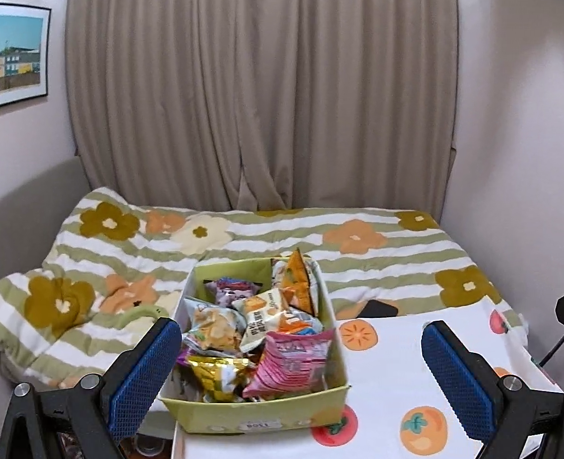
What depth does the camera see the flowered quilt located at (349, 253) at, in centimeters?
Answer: About 120.6 centimeters
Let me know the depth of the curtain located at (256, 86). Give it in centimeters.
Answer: About 133.7 centimeters
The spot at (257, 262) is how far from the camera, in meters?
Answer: About 0.608 meters
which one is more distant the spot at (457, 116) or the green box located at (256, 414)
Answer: The spot at (457, 116)
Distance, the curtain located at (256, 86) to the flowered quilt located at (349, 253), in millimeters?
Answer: About 946 millimeters
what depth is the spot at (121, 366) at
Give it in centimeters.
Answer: About 7.9 centimeters
